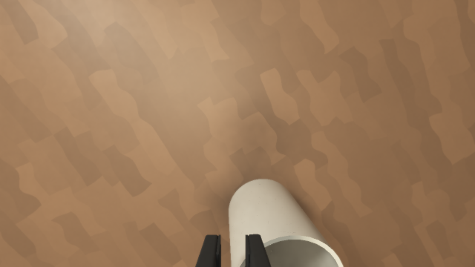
Prompt: sideways offset point (188, 110) vs gripper
Give it in inches. Use signs: + is right.
Response: -2.0

Prompt: My fingers vs the mug at (274, 225): how far apart, left to right? Give it in inches. Count right as positive.
Response: +1.2

Prompt: The gripper tips — how far from point (217, 193)? Give it in inches.
Response: 5.1

Prompt: How far in front of the end effector tip, along its axis, is the mug at (274, 225)? Give it in inches.
Response: 1.3

Prompt: Must the jaws be moved left so they line up with point (176, 53)? (yes/no)
Response: yes

Prompt: How far ahead along the tool axis is point (188, 110) from the TCP? Give it in inches.
Response: 4.9

Prompt: how far ahead along the gripper direction is point (176, 53)
Give it in inches.
Response: 4.8

